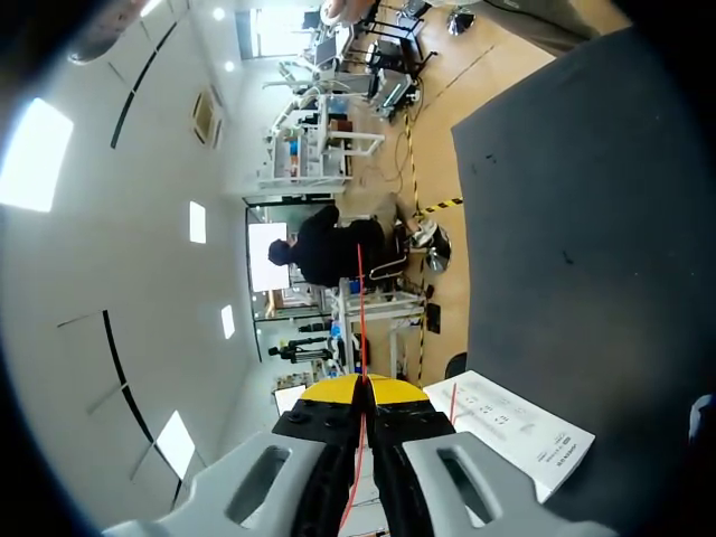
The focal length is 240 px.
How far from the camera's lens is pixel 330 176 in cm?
407.4

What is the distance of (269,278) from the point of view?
2.009 meters

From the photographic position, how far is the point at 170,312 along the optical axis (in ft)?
6.716

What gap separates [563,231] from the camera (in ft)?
0.667

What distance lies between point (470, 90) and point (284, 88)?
4498mm

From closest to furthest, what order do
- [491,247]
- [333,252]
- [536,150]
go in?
[536,150], [491,247], [333,252]

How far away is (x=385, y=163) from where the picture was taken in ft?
8.404

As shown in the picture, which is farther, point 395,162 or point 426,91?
point 395,162

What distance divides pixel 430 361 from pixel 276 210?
5.047m

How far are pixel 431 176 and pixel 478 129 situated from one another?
156.4cm

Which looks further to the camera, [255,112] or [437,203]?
[255,112]

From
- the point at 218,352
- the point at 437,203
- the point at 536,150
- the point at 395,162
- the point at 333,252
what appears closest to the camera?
the point at 536,150

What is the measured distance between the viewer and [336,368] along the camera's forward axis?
76.21 inches

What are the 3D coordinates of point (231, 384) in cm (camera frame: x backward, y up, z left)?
(-366.6, -212.9, 256.2)

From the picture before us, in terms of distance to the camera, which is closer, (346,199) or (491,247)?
(491,247)

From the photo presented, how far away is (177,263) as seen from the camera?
228.9 centimetres

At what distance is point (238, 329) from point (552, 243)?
5.673 m

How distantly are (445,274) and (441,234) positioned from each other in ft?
0.998

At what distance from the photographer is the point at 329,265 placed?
1.491 m

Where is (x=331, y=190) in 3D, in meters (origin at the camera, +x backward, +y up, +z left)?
(-4.633, 1.713, 0.665)

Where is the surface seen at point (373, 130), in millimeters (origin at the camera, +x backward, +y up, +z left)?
(-2804, 1962, -125)

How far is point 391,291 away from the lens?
101.54 inches

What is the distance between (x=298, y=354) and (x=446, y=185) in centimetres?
344.5
